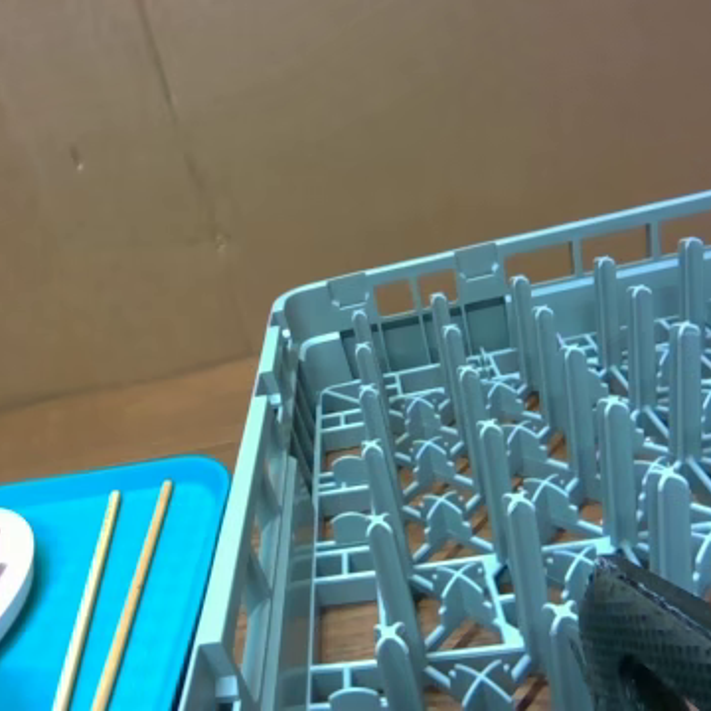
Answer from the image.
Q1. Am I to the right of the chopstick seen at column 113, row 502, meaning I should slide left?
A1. yes

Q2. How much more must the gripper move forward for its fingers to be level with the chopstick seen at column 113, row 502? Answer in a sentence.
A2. Measured along the approach axis, the fingertips are short of the chopstick seen at column 113, row 502 by 30.2 cm.

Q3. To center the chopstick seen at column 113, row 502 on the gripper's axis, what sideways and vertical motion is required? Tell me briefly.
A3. Move 11.7 cm to the left and 21.8 cm down.

